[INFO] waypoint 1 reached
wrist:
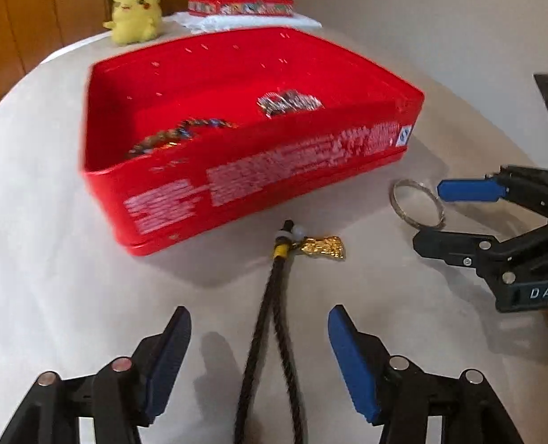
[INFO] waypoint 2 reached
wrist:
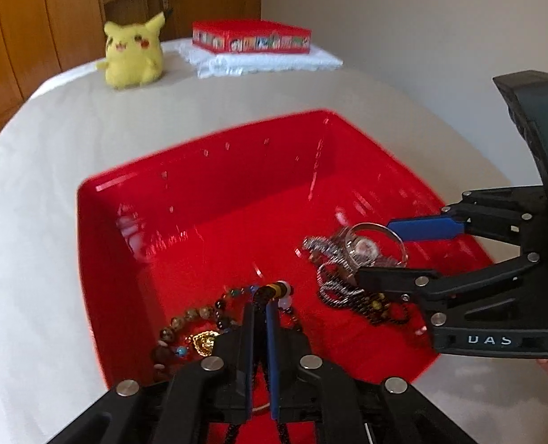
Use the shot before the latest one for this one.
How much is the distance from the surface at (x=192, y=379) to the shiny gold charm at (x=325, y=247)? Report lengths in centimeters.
10.3 cm
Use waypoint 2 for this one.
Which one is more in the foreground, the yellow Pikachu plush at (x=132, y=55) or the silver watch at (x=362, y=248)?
The silver watch
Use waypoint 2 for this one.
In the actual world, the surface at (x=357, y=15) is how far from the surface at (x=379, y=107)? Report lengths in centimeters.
115.5 cm
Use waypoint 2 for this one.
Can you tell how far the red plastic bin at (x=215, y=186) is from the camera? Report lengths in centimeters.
25.5 cm
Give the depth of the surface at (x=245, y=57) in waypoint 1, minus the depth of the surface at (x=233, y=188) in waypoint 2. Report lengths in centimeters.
4.4 cm
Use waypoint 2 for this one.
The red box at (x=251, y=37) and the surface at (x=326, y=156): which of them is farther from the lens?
The red box at (x=251, y=37)
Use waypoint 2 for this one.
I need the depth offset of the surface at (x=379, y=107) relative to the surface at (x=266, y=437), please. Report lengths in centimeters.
31.6 cm
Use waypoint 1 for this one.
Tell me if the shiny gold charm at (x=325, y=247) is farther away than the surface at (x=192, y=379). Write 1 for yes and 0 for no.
1
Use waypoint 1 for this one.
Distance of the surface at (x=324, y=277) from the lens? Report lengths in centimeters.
15.1 cm
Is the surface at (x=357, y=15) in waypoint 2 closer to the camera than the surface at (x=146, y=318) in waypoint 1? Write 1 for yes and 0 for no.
0
